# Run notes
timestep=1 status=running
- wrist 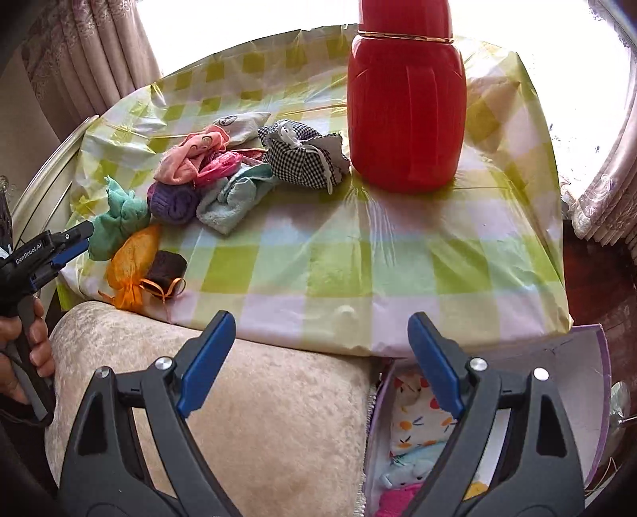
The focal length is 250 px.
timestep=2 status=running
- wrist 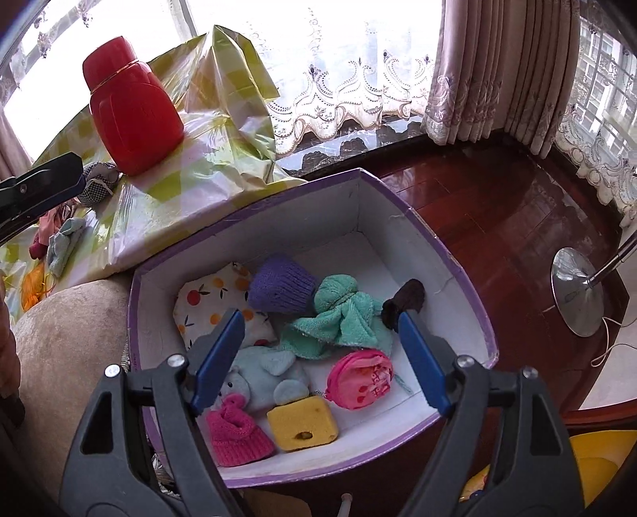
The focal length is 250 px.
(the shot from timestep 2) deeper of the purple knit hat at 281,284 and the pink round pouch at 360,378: purple knit hat
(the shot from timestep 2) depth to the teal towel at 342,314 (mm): 237
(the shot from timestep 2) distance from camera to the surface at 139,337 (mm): 198
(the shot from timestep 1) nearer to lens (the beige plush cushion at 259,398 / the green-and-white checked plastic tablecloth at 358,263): beige plush cushion
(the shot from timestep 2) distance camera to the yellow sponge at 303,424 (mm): 204
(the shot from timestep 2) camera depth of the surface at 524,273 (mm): 724
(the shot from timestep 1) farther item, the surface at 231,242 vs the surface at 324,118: surface at 324,118
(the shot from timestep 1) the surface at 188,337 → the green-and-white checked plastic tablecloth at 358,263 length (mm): 163
